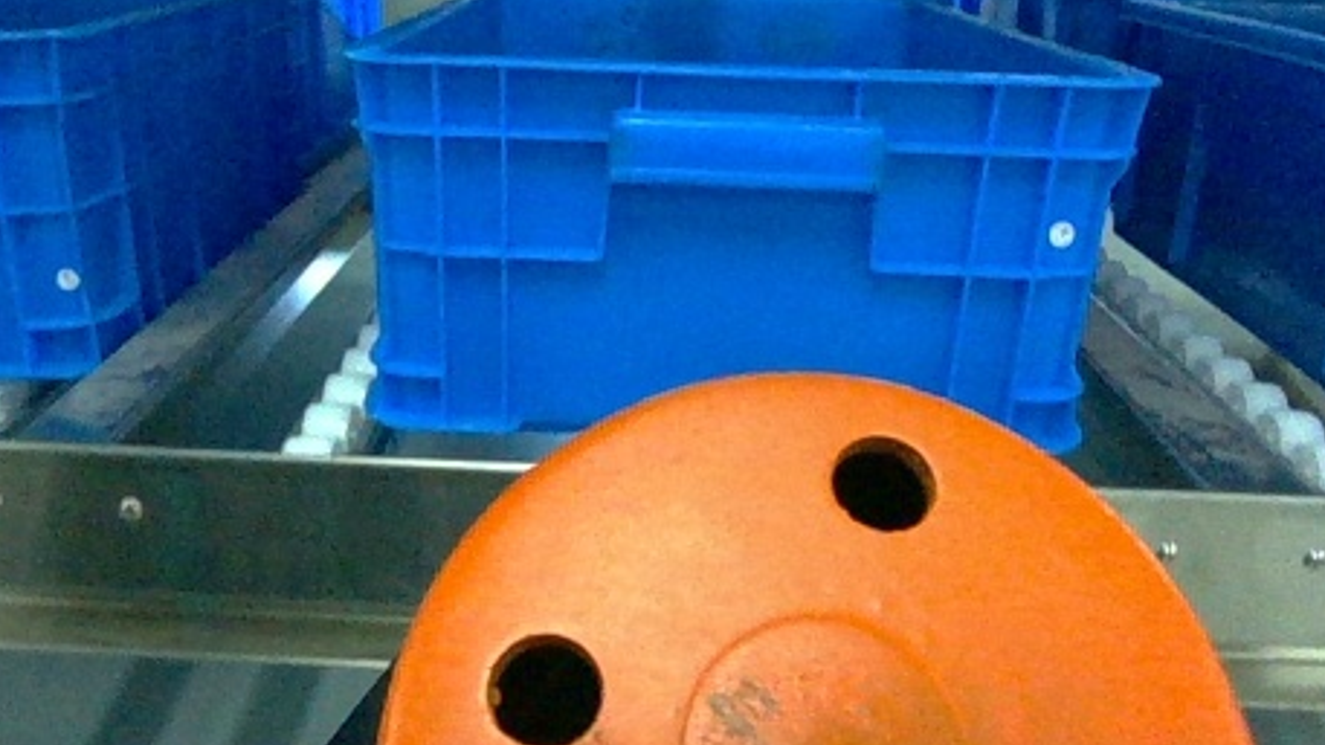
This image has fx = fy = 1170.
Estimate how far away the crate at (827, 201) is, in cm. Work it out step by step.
Physical size ≈ 29.2 cm
Edge pixels: (371, 188), (1104, 210)
Size in pixels = sqrt((1104 - 371)^2 + (210 - 188)^2) = 733 px
Distance = focal length * physical size / size in pixels = 1170 * 29.2 / 733 = 46.6 cm
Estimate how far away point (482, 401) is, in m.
0.50
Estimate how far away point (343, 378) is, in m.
0.58
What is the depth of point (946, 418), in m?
0.08
